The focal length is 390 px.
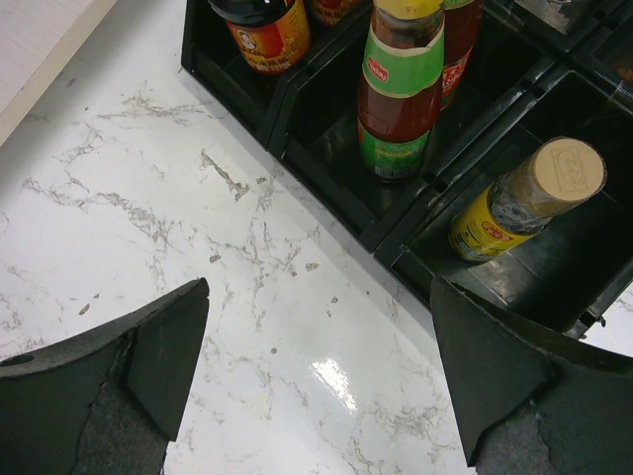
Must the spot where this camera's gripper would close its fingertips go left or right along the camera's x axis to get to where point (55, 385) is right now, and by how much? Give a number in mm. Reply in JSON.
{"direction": "left", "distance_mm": 43}

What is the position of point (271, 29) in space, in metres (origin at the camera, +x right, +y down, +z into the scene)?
(-0.035, -0.145, 0.266)

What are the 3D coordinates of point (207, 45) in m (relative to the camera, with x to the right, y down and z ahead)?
(-0.100, -0.170, 0.337)

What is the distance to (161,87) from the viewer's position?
379 mm

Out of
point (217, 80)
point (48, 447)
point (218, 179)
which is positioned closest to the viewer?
point (48, 447)

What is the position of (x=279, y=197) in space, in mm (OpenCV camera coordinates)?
(-37, -36, 340)

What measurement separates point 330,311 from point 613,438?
0.854 ft

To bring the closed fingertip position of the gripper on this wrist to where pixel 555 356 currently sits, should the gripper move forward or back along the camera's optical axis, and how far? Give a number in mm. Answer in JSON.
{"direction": "back", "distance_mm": 75}

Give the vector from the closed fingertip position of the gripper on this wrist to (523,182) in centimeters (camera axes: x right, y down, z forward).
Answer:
(9.1, -4.4, 2.2)

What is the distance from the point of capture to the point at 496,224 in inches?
8.34

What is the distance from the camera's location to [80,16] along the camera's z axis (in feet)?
1.055

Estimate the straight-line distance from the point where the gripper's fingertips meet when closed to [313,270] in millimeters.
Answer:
174

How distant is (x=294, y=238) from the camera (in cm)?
33.0

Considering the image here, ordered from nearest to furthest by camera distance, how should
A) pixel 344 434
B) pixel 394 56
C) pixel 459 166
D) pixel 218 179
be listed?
pixel 394 56 → pixel 459 166 → pixel 344 434 → pixel 218 179

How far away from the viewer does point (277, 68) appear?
0.308m

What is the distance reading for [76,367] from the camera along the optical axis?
0.231 feet

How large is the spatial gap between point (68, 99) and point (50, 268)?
0.174 meters

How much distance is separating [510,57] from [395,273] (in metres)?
0.175

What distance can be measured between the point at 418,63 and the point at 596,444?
0.549ft

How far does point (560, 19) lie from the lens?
251 millimetres

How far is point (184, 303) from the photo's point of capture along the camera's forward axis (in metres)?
0.124

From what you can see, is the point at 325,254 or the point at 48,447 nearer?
the point at 48,447

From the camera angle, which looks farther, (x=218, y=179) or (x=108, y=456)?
(x=218, y=179)

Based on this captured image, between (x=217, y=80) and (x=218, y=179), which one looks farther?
(x=218, y=179)

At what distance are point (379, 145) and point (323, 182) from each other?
0.058 metres

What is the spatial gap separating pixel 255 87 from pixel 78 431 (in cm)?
32.9

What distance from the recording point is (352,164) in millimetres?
333
